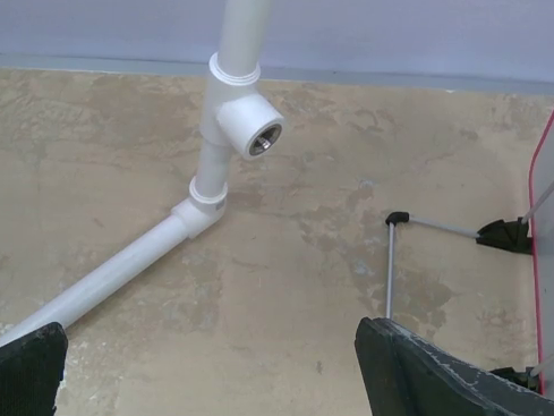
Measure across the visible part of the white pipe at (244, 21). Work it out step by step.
Physical size ≈ 2.4 cm
Endpoints: (223, 18), (265, 25)
Size in pixels = sqrt((265 - 223)^2 + (25 - 18)^2) = 43 px
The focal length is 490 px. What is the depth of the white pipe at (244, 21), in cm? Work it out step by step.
Distance from the camera = focal length * physical size / size in pixels = 490 * 2.4 / 43 = 27.3 cm
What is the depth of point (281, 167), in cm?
51.2
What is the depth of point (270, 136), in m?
0.332
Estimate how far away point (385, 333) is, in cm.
12.9
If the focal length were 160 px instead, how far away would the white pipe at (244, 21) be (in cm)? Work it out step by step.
Distance from the camera = focal length * physical size / size in pixels = 160 * 2.4 / 43 = 8.9 cm
